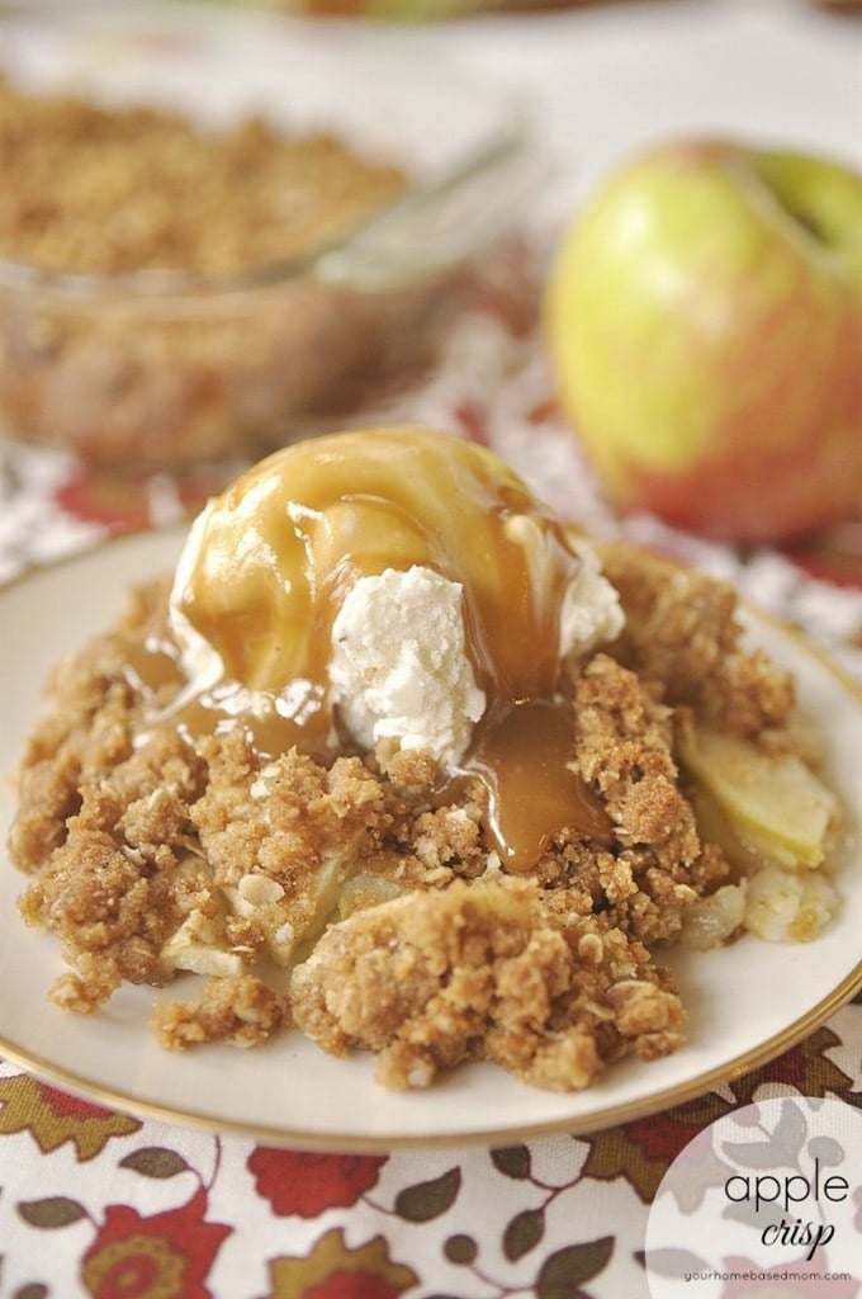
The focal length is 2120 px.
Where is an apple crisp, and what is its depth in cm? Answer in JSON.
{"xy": [407, 855], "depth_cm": 30.2}
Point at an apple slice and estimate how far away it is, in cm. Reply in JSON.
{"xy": [763, 796], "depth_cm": 31.8}
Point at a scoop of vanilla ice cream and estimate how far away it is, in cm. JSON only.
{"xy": [380, 595], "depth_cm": 29.9}
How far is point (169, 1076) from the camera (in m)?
0.28
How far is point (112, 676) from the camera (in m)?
0.33
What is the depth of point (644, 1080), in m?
0.28
